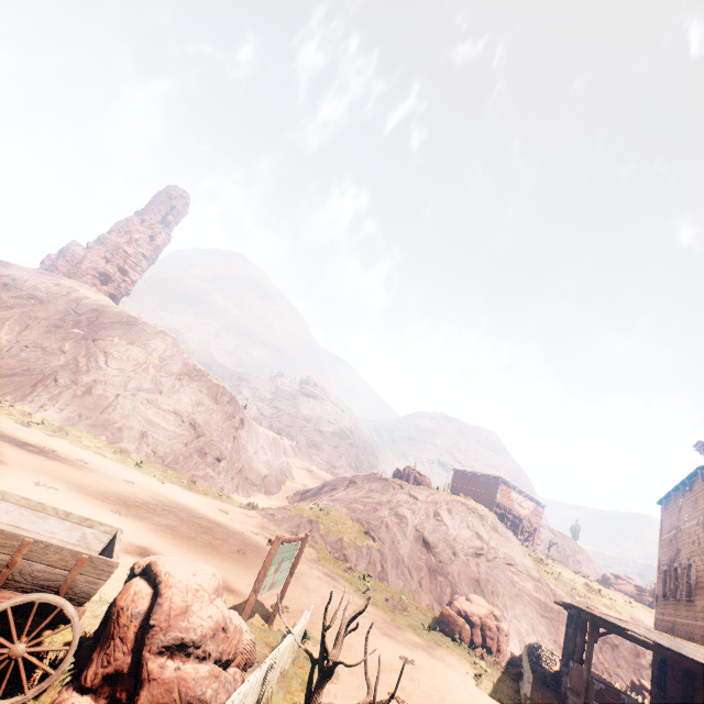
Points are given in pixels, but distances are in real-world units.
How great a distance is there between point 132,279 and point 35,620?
2676 inches

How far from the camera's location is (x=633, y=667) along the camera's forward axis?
2506 cm

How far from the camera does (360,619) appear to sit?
44.5 feet

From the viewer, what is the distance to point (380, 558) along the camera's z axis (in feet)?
80.8

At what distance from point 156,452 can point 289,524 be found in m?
13.2

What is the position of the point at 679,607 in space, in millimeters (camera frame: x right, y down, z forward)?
(14860, 11614, 15984)

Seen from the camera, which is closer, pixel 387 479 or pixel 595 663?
pixel 595 663

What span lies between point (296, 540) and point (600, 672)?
94.1 feet

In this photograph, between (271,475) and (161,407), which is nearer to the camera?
(161,407)

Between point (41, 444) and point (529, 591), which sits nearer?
point (41, 444)

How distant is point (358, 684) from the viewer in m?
8.46

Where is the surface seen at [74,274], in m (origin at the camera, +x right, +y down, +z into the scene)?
(-43.08, -12.03, 54.59)

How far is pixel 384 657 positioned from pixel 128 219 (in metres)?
72.7

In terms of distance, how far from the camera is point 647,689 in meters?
21.6

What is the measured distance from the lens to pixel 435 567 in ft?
83.9

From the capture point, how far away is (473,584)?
2506 cm

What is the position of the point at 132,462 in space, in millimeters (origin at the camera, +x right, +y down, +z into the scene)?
(-16122, 8121, 25859)

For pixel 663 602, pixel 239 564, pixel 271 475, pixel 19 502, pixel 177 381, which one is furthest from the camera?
pixel 271 475

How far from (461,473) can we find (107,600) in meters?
50.5

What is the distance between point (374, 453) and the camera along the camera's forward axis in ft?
236

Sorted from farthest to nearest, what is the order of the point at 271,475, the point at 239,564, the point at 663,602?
1. the point at 271,475
2. the point at 663,602
3. the point at 239,564

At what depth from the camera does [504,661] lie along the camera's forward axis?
17359 mm

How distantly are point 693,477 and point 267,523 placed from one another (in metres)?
24.5
